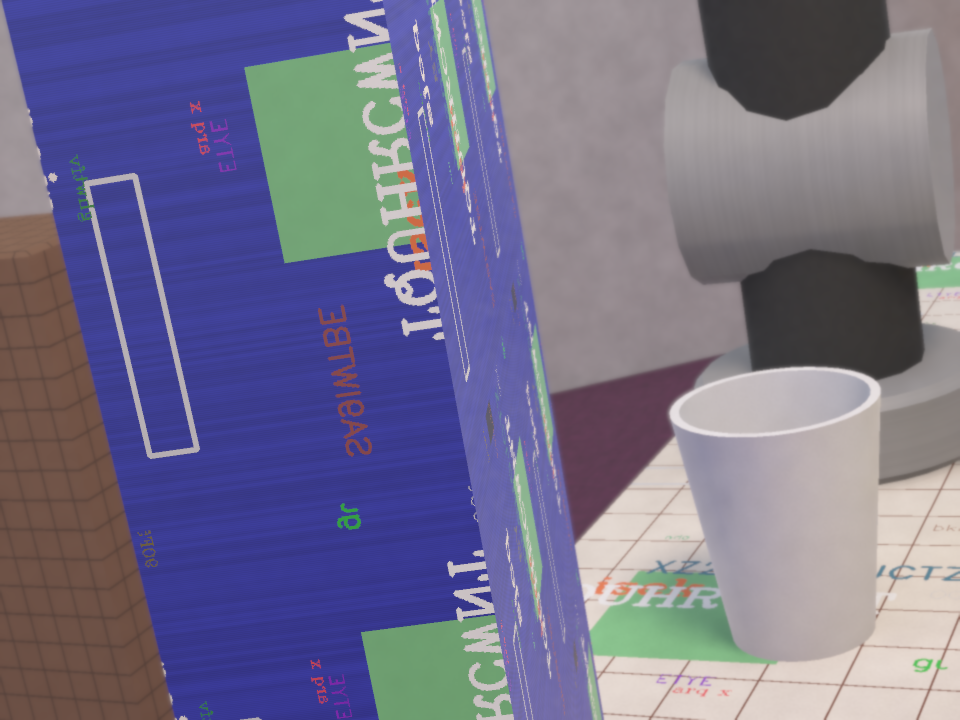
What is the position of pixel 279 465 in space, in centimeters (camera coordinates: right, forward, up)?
(-3.2, 27.3, -1.7)

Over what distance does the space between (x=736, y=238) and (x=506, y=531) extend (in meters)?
0.38

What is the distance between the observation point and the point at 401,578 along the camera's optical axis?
0.28 m

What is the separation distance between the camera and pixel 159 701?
4.483ft

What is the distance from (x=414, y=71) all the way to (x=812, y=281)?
0.42 metres

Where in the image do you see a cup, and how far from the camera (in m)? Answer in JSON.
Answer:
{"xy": [788, 505], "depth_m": 0.517}

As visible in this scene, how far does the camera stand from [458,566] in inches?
10.87

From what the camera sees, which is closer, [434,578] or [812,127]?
[434,578]

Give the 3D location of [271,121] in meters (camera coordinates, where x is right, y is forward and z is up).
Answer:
(-0.031, 0.258, 0.036)

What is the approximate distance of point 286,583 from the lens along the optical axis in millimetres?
279

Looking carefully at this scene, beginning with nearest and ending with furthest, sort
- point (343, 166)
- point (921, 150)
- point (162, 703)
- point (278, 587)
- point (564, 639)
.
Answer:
point (343, 166)
point (278, 587)
point (564, 639)
point (921, 150)
point (162, 703)

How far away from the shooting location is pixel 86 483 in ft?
4.25

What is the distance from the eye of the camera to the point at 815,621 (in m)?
0.53

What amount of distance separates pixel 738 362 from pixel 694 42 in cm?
252.4

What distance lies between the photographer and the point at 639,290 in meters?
3.26

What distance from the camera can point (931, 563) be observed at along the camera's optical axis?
592mm

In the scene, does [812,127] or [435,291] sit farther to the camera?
[812,127]

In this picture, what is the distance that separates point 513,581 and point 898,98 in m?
0.38
